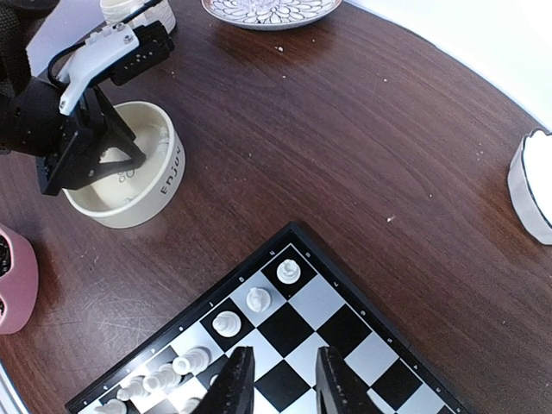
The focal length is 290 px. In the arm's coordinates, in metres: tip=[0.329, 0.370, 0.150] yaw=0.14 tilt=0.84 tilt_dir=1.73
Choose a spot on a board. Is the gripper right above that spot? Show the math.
Board: pixel (315, 312)
Going straight down, the gripper lands at: (289, 344)
Offset right in the image: about 0.019 m
Offset up in the image: about 0.024 m
Image right, in the arm's axes = (cos(yaw), sin(yaw)) = (cos(0.14), sin(0.14)) = (0.990, 0.140)
Image up, in the arm's axes = (-sin(yaw), cos(yaw)) = (-0.140, 0.990)
Move = offset right * image right + offset up * image up = 0.019 * (0.990, 0.140) + 0.024 * (-0.140, 0.990) = (0.015, 0.026) m
Target = tip + move = (0.329, 0.370) + (0.015, 0.026) = (0.344, 0.396) m
Length of the move = sqrt(0.015^2 + 0.026^2) = 0.030 m
Lined up (within 0.02 m)? 0.030 >= 0.02, so no
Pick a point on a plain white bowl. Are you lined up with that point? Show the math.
Plain white bowl: pixel (127, 189)
Going straight down, the gripper lands at: (289, 344)
Offset right in the image: about -0.156 m
Offset up in the image: about 0.135 m
Image right, in the arm's axes = (cos(yaw), sin(yaw)) = (cos(0.14), sin(0.14)) = (0.990, 0.140)
Image up, in the arm's axes = (-sin(yaw), cos(yaw)) = (-0.140, 0.990)
Move = offset right * image right + offset up * image up = -0.156 * (0.990, 0.140) + 0.135 * (-0.140, 0.990) = (-0.173, 0.112) m
Target = tip + move = (0.329, 0.370) + (-0.173, 0.112) = (0.156, 0.482) m
Length of the move = sqrt((-0.173)^2 + 0.112^2) = 0.206 m
Lined up (within 0.02 m)? 0.206 >= 0.02, so no
